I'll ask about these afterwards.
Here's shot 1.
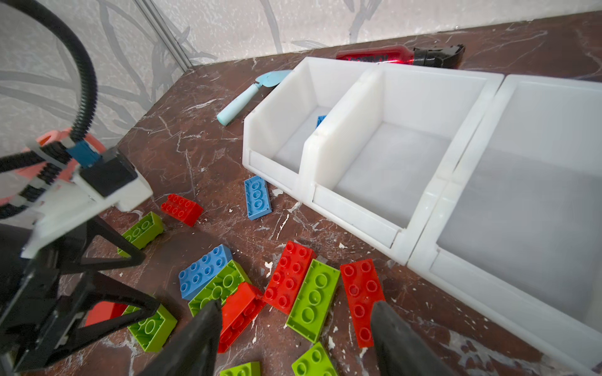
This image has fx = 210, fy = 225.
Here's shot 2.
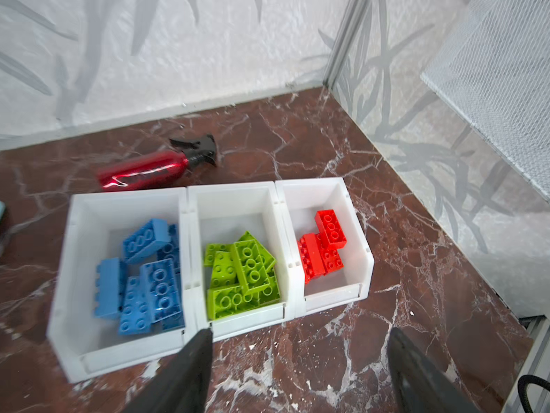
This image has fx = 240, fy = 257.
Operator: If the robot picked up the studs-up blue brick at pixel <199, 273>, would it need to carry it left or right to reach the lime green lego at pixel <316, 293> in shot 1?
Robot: right
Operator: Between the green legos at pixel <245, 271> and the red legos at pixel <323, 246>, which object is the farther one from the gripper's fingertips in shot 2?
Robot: red legos
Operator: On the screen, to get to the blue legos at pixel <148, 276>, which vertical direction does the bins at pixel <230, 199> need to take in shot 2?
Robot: down
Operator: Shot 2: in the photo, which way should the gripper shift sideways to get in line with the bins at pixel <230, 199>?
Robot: left
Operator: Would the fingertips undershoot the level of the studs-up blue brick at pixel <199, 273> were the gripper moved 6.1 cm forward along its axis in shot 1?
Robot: yes
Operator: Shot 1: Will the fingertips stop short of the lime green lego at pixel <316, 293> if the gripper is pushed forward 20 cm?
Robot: no
